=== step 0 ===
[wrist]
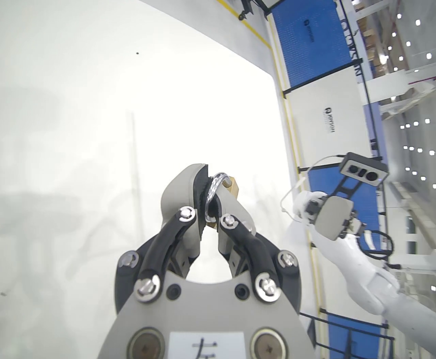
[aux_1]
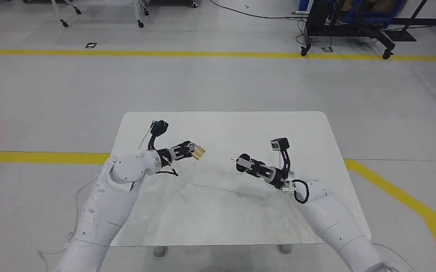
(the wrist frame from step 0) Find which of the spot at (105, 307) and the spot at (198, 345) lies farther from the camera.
spot at (105, 307)
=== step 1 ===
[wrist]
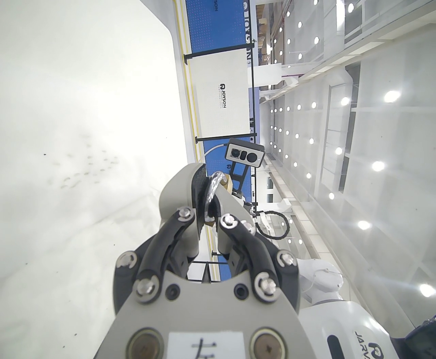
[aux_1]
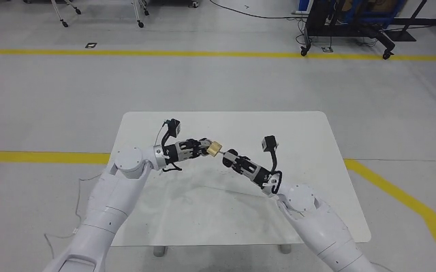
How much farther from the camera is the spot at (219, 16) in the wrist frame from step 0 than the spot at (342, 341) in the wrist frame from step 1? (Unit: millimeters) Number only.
1280
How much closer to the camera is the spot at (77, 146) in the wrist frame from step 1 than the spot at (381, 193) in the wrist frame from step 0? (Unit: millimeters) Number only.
1915
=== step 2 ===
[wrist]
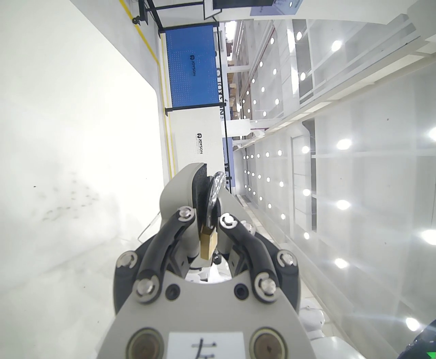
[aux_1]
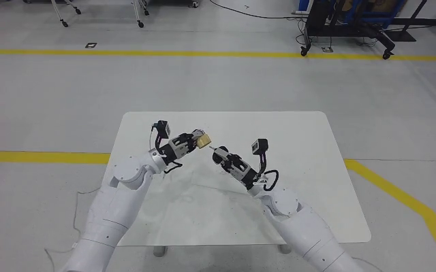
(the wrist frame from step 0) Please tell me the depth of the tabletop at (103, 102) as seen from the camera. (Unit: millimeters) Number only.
189
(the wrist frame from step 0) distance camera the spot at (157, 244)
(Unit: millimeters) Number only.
76
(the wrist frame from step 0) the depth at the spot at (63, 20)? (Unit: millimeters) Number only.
159
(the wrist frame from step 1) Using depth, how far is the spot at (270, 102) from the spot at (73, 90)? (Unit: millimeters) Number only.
7655
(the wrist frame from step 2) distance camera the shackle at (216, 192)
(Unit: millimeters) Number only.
118
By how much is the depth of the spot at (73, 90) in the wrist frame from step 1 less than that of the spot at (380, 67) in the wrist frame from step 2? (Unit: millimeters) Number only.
2145
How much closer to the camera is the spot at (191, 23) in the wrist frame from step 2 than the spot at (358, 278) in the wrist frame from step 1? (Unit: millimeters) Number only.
1178
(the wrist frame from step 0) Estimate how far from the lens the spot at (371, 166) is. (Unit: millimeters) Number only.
249
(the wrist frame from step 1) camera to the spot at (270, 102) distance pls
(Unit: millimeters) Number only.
6696
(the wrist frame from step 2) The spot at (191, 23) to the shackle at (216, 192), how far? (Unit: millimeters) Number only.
3791
